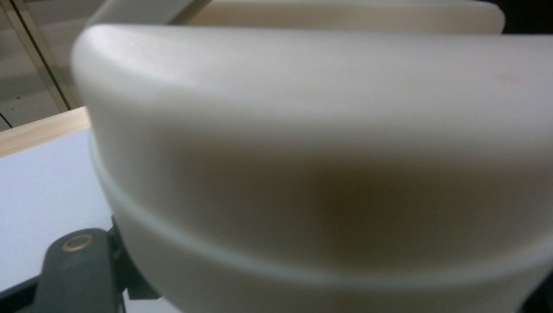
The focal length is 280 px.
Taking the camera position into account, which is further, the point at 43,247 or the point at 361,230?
the point at 43,247

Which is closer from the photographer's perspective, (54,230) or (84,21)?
(54,230)

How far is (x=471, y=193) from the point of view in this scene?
0.053 meters

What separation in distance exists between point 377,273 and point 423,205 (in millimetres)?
15

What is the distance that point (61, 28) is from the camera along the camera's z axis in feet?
3.469

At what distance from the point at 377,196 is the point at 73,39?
140.4 cm

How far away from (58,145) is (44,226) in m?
0.091

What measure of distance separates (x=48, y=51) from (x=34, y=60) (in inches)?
2.30

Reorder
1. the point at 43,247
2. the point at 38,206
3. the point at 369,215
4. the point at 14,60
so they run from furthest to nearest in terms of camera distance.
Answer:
the point at 14,60
the point at 38,206
the point at 43,247
the point at 369,215

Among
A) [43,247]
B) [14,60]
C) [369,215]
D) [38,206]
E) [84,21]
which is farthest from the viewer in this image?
[84,21]

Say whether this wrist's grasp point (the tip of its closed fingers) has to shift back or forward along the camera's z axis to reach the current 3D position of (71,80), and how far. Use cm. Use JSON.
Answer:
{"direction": "forward", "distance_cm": 102.8}

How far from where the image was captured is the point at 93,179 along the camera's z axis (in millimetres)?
191

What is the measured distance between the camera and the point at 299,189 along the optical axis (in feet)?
0.172

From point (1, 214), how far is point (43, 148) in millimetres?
71

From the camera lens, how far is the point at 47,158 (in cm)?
21.0

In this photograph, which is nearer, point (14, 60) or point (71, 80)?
point (14, 60)

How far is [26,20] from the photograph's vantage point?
0.977 meters

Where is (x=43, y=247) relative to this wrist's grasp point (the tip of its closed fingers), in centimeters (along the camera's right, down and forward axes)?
(-13.2, 4.0, 3.5)

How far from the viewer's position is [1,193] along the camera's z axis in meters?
0.181

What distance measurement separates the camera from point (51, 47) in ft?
3.464

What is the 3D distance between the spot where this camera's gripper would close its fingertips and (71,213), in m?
0.144

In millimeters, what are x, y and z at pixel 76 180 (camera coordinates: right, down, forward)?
(-135, 16, 189)

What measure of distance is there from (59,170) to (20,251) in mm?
69

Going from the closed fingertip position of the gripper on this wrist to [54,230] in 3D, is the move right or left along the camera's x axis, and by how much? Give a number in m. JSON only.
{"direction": "left", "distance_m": 0.134}

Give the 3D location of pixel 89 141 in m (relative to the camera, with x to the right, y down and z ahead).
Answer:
(-0.151, -0.012, 0.226)

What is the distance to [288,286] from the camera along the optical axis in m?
0.054

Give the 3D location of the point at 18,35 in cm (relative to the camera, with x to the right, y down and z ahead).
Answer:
(-89.3, -41.9, 97.6)
